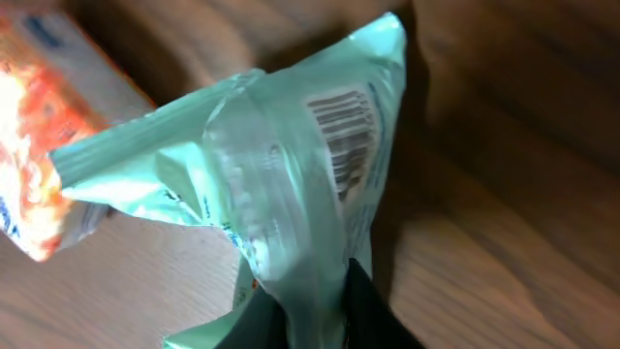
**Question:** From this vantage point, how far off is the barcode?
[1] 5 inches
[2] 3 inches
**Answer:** [2] 3 inches

